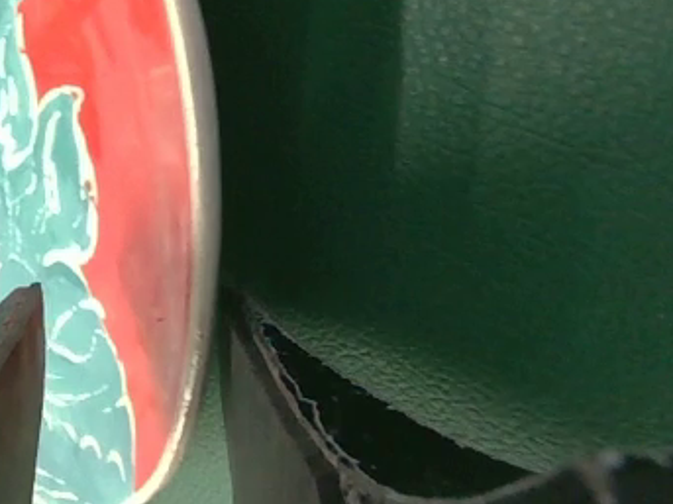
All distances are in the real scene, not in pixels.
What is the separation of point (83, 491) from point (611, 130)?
0.403ft

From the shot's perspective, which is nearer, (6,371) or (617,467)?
(617,467)

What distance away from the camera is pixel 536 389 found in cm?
12.6

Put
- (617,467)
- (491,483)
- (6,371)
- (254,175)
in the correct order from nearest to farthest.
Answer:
(617,467), (491,483), (6,371), (254,175)

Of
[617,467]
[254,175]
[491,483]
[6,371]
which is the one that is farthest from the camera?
[254,175]

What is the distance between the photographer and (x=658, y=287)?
10.9 centimetres

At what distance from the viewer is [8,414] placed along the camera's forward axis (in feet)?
0.333

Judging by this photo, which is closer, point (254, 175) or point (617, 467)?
point (617, 467)

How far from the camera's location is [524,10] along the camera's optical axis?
0.348 feet

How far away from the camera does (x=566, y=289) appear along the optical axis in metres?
0.117

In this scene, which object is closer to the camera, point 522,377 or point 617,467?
point 617,467

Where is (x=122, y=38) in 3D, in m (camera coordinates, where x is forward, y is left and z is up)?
(0.130, 0.034, 0.034)

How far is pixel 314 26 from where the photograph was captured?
0.409ft

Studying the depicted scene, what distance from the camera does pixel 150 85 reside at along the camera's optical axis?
0.129 metres

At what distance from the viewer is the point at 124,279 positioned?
0.499 feet

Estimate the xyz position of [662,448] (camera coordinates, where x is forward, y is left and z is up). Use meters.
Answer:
(0.117, -0.039, -0.024)

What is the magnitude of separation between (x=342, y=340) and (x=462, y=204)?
0.036 metres

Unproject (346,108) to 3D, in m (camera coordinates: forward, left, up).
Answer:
(0.127, -0.001, 0.021)

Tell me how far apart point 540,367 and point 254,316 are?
0.128 feet

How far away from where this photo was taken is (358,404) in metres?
0.095
